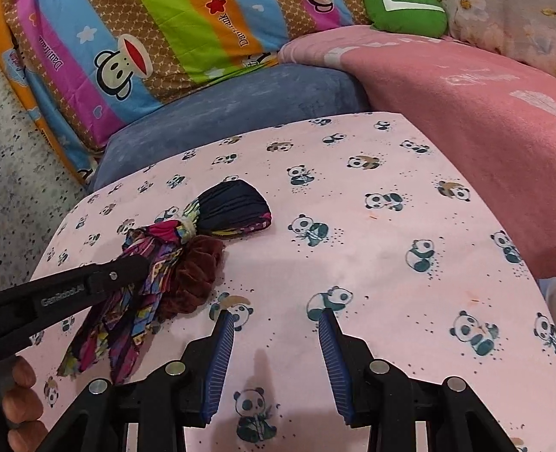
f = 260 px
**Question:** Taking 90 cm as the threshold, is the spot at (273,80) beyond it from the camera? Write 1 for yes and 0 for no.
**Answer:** 0

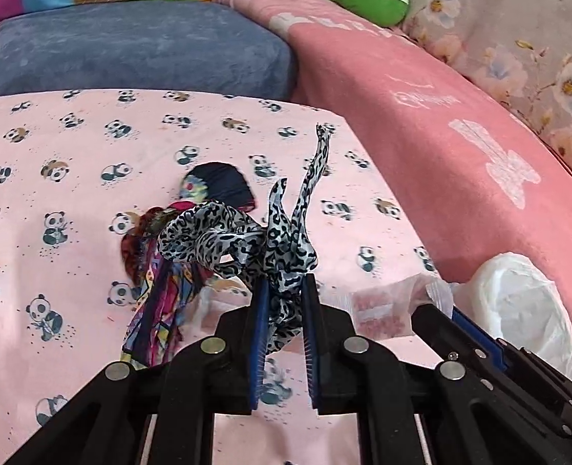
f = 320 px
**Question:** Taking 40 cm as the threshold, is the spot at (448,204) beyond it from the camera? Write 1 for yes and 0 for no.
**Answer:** 1

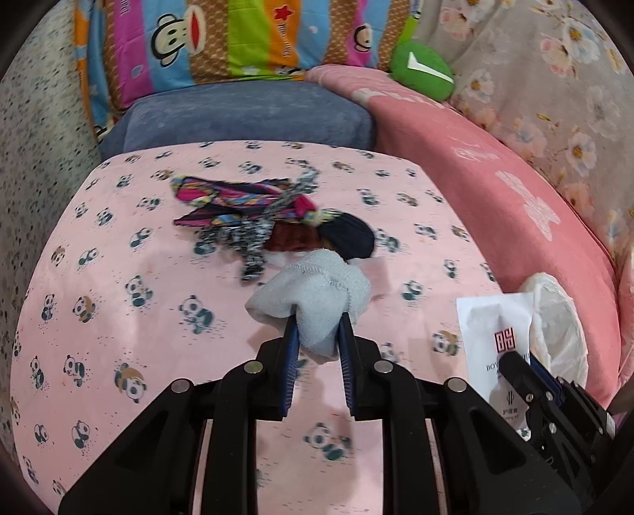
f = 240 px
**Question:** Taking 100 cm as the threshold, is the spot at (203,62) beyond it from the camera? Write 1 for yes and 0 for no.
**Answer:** 0

